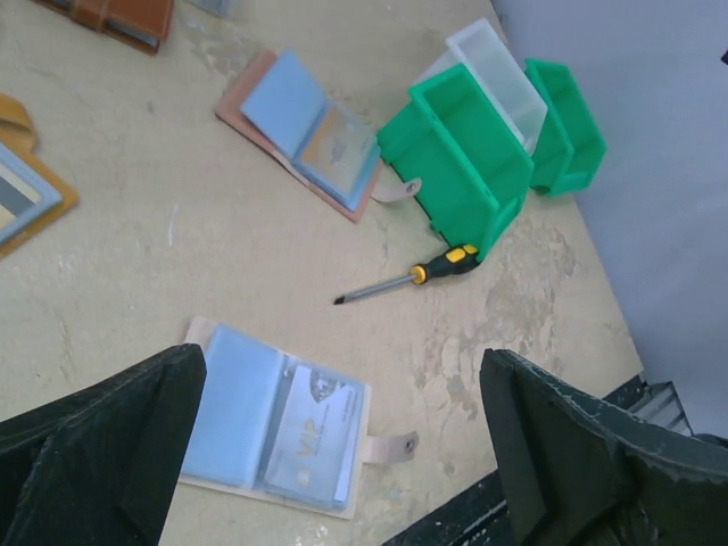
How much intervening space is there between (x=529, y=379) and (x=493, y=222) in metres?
0.391

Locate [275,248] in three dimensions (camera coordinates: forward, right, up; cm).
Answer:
(40.2, -7.2, 2.0)

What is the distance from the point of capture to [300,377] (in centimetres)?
36.5

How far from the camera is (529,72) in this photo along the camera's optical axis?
25.59 inches

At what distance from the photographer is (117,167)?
0.345 m

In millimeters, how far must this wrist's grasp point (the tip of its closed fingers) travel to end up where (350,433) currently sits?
244

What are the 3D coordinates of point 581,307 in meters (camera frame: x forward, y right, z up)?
(0.667, 0.299, -0.048)

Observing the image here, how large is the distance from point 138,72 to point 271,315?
0.217 metres

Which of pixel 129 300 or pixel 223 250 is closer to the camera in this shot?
pixel 129 300

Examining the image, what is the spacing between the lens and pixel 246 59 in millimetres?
453

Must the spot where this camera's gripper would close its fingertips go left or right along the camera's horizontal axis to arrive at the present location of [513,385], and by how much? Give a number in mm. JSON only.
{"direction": "right", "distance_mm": 43}

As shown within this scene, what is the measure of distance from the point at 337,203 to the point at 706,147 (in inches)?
21.59

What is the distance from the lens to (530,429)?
10.6 cm

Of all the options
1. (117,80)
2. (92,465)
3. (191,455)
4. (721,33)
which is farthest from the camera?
(721,33)

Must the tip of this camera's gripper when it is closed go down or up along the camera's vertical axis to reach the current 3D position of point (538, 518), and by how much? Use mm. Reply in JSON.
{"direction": "down", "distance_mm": 26}

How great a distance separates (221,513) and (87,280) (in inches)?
6.74

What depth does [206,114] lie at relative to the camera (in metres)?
0.406

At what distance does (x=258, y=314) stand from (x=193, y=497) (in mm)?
132

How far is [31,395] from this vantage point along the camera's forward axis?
0.271 metres

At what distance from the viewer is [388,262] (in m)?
0.475

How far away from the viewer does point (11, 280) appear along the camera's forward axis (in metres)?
0.284

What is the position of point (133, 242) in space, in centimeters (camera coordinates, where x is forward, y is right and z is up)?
(33.4, -15.8, 2.1)

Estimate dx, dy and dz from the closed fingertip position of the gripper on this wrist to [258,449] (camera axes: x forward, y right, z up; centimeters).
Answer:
(18.2, -6.4, -9.4)

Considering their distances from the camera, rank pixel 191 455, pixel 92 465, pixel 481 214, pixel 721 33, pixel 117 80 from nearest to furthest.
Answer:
pixel 92 465 → pixel 191 455 → pixel 117 80 → pixel 481 214 → pixel 721 33

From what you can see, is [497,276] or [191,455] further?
[497,276]

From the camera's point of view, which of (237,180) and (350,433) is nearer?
(350,433)

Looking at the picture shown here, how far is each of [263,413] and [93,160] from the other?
21.0cm
